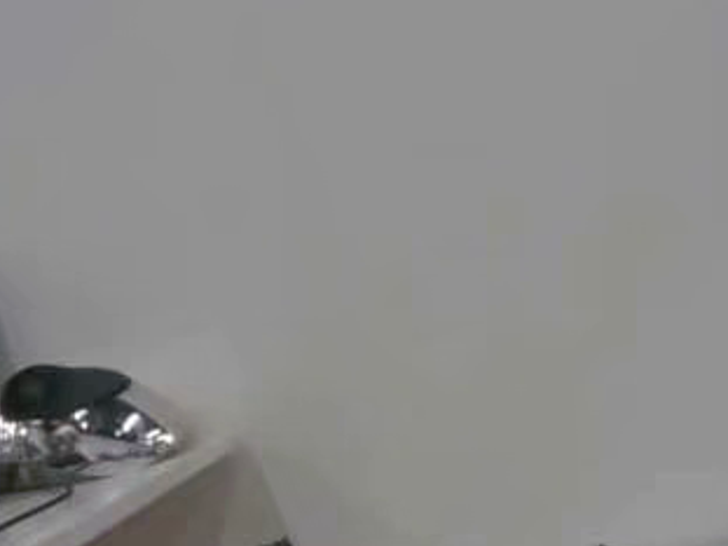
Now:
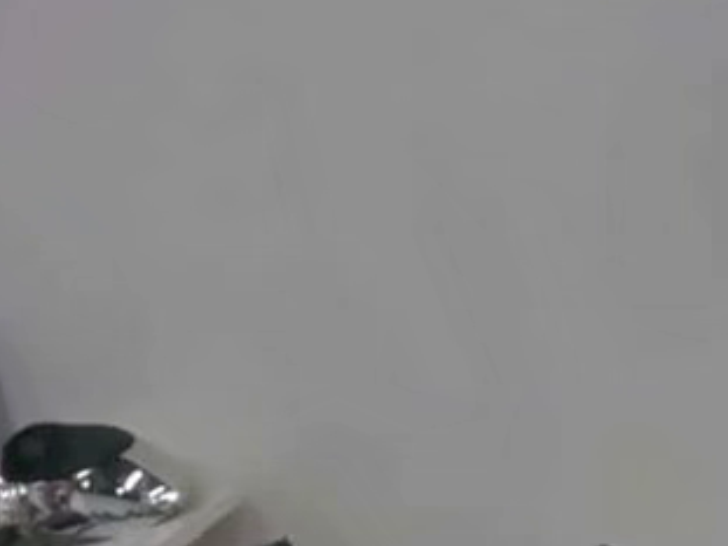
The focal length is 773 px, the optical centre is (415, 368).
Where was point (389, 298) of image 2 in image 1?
[385, 248]
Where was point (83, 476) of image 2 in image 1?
[80, 417]
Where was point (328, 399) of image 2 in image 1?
[323, 347]
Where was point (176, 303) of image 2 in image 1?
[175, 250]
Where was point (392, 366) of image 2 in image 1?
[386, 316]
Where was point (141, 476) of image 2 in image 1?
[138, 419]
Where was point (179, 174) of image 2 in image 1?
[179, 121]
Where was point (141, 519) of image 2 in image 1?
[138, 458]
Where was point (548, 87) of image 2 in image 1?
[548, 40]
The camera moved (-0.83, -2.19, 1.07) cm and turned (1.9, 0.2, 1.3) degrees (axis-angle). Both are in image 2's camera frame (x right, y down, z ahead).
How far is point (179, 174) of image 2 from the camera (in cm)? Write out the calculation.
Match in image 1: (179, 121)
Lens distortion: small
With the camera's turn undone = (179, 121) rotated by (-1.9, -0.2, -1.3) degrees = (173, 154)
Parallax in y = 154 - 174 = -20 px
Pixels from centre = 154 - 368 = -214 px
Depth = (focal length * move down - pixels from centre * move ahead) / parallax = (773 * (-2.19) - (-214) * 1.07) / (-20) = (-1692.87 - (-228.98)) / (-20) = -1463.89 / (-20) = 73.2 cm
